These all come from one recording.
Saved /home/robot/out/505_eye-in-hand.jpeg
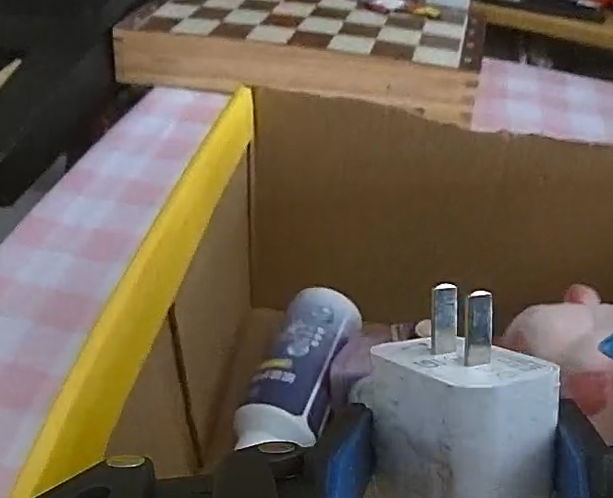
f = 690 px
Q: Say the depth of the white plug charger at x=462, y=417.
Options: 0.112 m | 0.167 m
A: 0.112 m
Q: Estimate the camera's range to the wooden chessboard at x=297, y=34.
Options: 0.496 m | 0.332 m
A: 0.496 m
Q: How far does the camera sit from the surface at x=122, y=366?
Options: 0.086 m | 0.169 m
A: 0.169 m
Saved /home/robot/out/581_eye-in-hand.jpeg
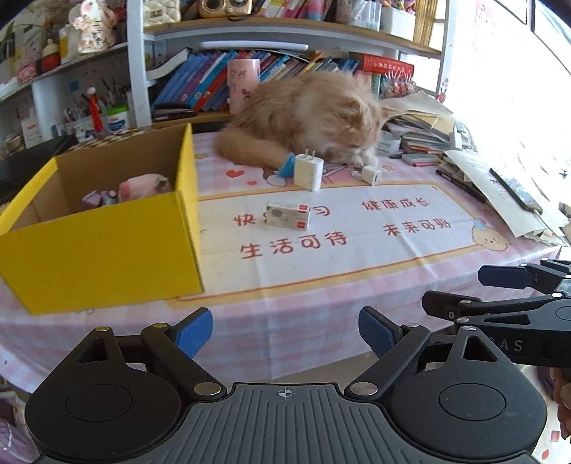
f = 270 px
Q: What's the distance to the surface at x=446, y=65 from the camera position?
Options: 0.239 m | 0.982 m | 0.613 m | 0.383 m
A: 0.613 m
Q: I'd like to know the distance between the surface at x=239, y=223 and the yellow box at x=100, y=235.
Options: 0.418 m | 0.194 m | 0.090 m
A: 0.194 m
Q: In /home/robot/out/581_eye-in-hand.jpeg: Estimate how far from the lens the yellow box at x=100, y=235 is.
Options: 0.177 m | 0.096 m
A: 0.177 m
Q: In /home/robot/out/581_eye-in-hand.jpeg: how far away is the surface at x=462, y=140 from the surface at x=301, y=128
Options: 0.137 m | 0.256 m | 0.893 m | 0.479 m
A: 0.479 m
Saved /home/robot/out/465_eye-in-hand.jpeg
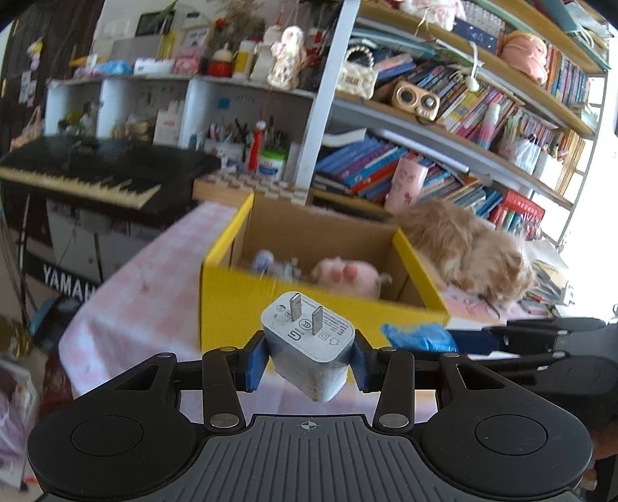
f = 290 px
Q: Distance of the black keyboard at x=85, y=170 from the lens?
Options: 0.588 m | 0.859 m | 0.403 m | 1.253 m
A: 0.588 m
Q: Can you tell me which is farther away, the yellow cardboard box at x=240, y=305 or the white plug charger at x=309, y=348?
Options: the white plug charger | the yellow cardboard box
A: the yellow cardboard box
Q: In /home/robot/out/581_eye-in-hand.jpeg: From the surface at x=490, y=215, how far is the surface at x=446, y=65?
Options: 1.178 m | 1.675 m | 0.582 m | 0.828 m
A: 0.582 m
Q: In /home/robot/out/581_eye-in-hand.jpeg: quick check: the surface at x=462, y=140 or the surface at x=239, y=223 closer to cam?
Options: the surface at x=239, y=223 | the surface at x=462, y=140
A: the surface at x=239, y=223
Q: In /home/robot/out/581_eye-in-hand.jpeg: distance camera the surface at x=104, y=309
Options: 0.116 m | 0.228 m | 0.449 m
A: 0.228 m
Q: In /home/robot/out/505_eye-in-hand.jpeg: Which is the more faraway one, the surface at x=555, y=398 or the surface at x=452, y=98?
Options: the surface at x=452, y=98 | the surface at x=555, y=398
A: the surface at x=452, y=98
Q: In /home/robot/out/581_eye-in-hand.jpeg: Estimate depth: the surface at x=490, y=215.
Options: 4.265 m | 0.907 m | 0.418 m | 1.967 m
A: 0.418 m
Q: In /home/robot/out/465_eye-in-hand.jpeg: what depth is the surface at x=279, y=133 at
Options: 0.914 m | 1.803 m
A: 0.914 m
